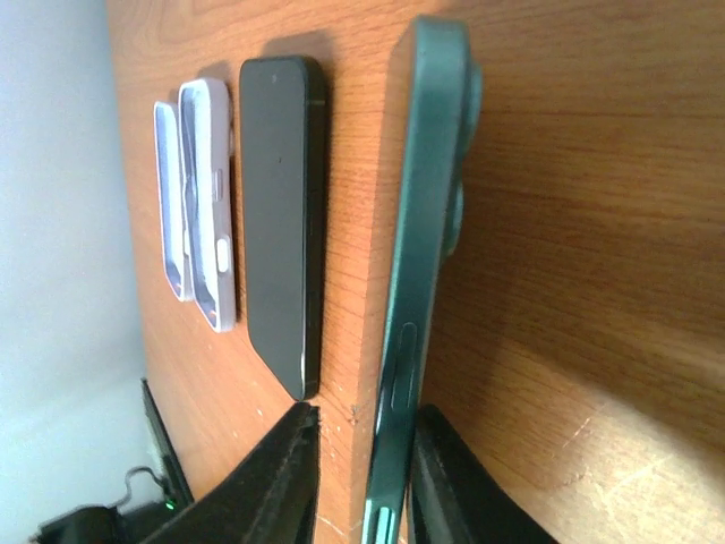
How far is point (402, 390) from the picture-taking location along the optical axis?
0.271 ft

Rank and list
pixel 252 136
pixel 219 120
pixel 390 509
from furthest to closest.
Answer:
pixel 219 120 → pixel 252 136 → pixel 390 509

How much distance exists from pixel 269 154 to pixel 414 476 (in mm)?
142

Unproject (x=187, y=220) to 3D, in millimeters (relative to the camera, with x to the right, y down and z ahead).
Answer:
(-125, -35, 316)

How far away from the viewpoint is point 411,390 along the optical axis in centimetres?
8.3

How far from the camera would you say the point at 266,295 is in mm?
215

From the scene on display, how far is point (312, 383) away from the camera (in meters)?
0.20

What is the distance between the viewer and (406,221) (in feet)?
0.24

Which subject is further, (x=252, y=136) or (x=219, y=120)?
(x=219, y=120)

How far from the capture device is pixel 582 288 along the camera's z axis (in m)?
0.09

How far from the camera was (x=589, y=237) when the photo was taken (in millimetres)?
88

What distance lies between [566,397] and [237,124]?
0.21 meters

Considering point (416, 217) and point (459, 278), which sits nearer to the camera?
point (416, 217)

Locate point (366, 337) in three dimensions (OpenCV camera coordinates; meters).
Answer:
(0.002, 0.024, 0.161)

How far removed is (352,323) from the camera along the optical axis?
16.8cm

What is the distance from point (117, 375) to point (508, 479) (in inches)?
33.16

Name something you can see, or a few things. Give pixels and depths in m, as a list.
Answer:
- cased phone (417,272): 0.077 m

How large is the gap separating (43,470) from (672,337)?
0.98 metres
